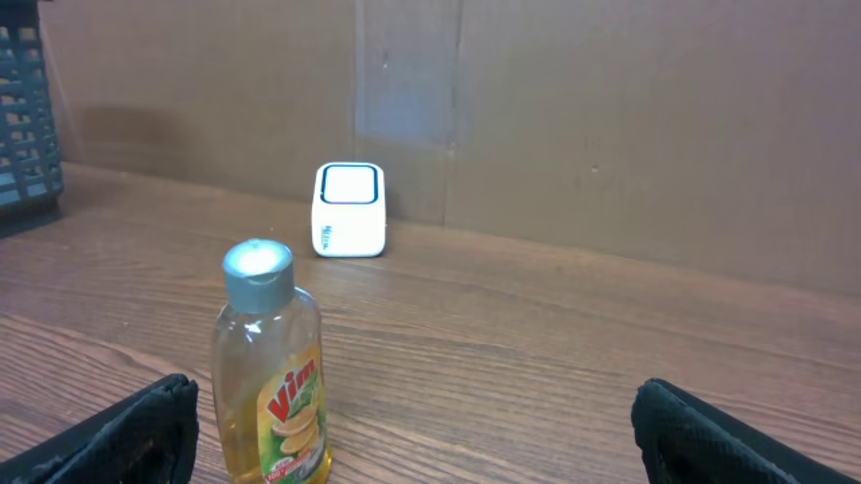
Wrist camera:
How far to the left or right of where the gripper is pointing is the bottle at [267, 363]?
Left 3.1 in
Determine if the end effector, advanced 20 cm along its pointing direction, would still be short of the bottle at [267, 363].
No
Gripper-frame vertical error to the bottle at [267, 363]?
Down 2.9 in
